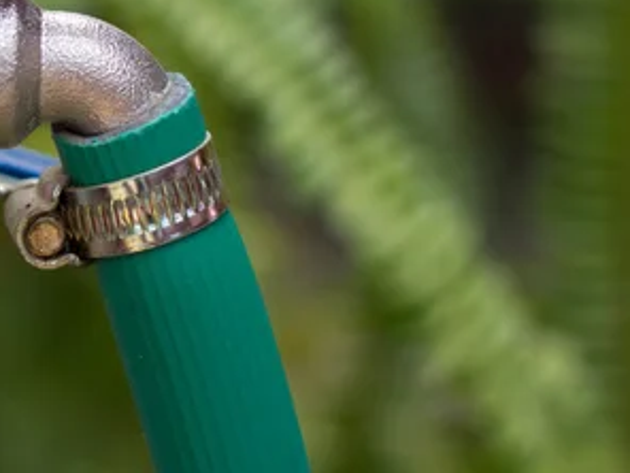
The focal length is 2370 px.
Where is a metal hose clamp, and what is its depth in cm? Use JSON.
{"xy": [109, 209], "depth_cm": 27.7}
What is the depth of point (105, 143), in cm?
27.6
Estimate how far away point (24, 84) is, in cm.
27.5
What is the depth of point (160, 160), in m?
0.276
